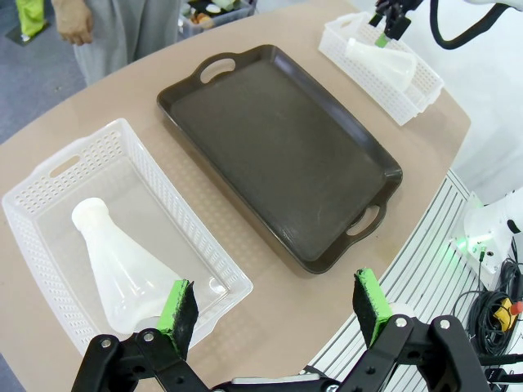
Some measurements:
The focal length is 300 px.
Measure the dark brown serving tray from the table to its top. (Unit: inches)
0.9 inches
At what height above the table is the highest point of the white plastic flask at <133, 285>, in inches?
3.6 inches
